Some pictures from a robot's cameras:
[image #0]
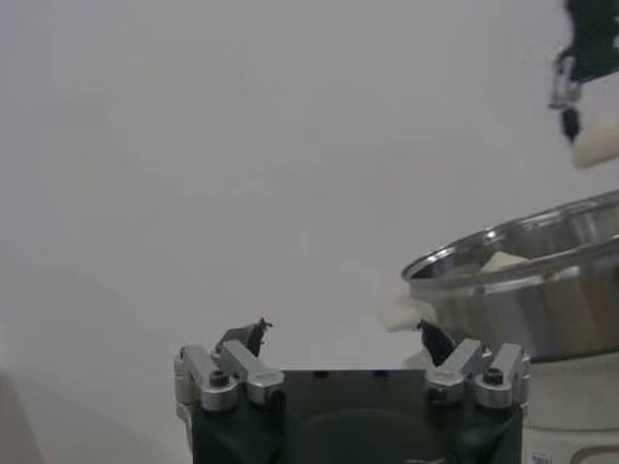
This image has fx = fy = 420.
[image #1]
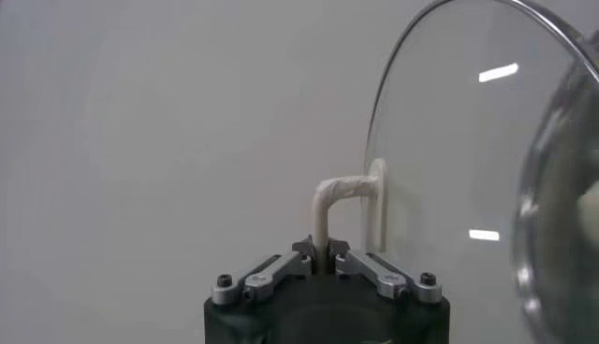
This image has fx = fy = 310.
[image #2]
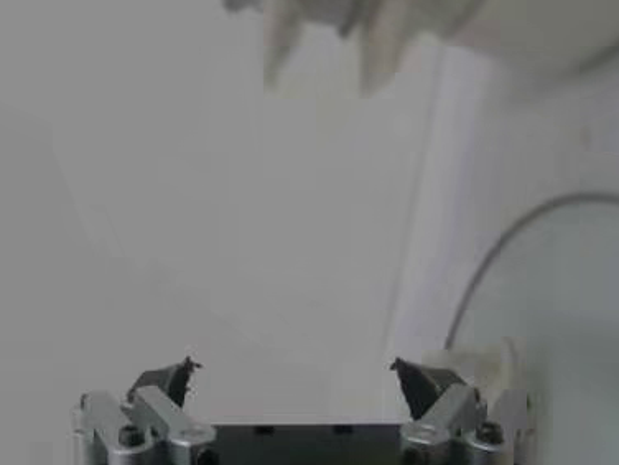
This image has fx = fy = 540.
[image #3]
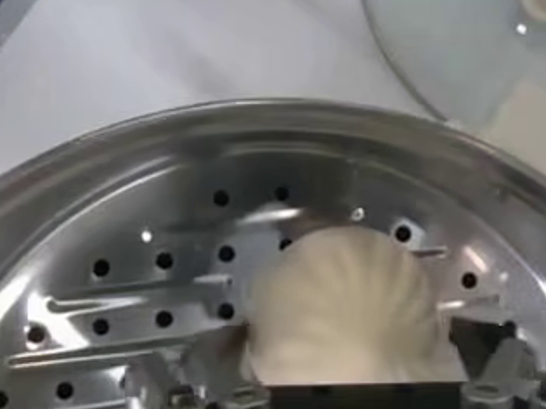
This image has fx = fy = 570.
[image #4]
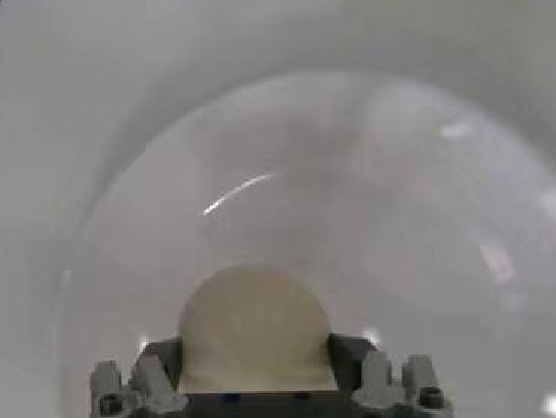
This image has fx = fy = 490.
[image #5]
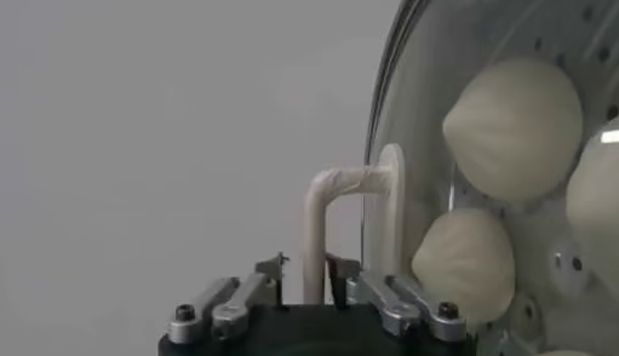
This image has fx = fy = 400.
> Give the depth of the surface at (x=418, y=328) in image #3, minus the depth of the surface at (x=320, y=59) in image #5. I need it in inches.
-11.7
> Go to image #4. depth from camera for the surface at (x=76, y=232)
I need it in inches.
11.2
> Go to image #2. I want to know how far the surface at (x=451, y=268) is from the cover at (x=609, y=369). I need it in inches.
8.6
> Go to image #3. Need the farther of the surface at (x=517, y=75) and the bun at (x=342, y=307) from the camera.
surface at (x=517, y=75)
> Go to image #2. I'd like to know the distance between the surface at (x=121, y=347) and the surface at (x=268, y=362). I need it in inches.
6.3
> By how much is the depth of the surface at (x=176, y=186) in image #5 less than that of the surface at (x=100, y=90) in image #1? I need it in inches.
4.7
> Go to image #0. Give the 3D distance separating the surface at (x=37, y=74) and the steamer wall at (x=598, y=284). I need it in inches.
29.3
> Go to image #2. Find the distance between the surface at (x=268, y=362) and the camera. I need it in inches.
23.4
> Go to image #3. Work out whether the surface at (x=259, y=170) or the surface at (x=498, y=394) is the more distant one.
surface at (x=259, y=170)
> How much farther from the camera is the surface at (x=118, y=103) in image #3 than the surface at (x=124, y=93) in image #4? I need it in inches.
3.7
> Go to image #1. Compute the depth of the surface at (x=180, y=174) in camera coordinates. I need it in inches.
22.0
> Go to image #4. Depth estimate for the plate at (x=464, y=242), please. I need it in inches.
11.6
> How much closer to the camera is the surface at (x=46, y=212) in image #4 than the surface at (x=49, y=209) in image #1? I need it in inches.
12.0
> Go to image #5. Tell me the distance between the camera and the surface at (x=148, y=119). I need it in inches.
19.2
